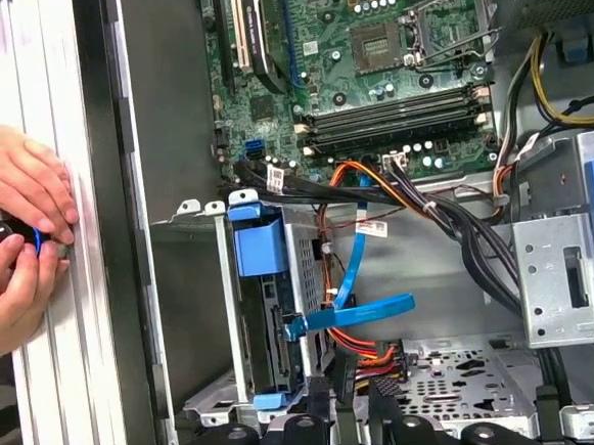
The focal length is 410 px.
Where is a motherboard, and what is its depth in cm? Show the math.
Position in the image: (328, 77)
Endpoints: (212, 86), (488, 86)
Size in pixels = 488 − 212 = 276 px
Physical size ≈ 24.6 cm
Distance = focal length × physical size ÷ size in pixels = 410 × 24.6 ÷ 276 = 36.5 cm
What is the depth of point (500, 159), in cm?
32.1
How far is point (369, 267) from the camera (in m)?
0.372
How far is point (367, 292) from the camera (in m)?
0.373
